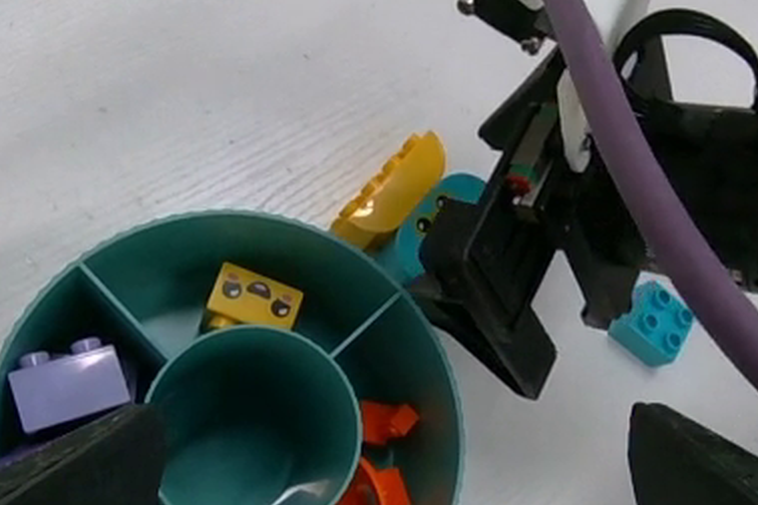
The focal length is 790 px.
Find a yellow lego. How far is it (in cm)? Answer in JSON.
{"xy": [408, 175], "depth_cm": 35.3}
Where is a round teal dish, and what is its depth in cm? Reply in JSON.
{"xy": [137, 293], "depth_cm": 28.4}
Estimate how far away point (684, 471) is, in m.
0.120
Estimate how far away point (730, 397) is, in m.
0.431
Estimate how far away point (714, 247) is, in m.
0.236
